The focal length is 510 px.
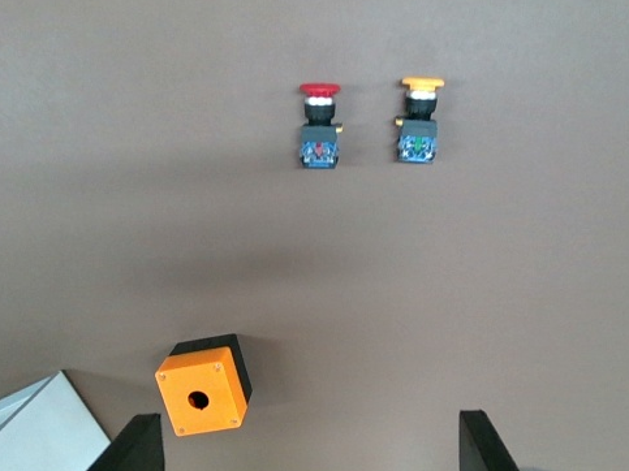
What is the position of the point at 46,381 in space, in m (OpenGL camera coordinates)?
(-0.298, -0.163, -0.574)

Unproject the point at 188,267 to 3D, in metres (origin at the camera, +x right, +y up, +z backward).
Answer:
(-0.133, -0.034, -0.544)

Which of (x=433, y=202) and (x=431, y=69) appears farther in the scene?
(x=433, y=202)

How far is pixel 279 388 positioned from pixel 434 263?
22.7cm

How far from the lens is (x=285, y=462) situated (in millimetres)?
605

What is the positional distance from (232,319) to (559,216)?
1.182ft

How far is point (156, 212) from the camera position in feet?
1.740

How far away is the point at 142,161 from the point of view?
51.6 centimetres

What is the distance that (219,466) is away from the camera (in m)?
0.613

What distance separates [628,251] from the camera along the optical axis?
499 millimetres

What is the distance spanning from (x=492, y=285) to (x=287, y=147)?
257 mm

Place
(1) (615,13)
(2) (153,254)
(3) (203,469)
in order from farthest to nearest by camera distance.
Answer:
1. (3) (203,469)
2. (2) (153,254)
3. (1) (615,13)

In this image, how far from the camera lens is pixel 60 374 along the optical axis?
1.919 feet

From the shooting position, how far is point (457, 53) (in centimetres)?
46.2

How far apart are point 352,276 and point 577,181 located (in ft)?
0.807

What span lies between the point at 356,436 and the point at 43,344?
372 millimetres

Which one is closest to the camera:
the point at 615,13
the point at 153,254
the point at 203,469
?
the point at 615,13

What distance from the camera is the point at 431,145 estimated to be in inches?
18.10

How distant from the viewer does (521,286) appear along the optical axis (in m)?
0.519

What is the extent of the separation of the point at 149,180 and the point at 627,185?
479mm

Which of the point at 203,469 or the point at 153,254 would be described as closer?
the point at 153,254

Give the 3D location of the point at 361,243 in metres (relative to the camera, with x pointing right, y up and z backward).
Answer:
(0.049, -0.009, -0.521)

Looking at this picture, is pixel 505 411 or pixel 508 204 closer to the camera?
pixel 508 204
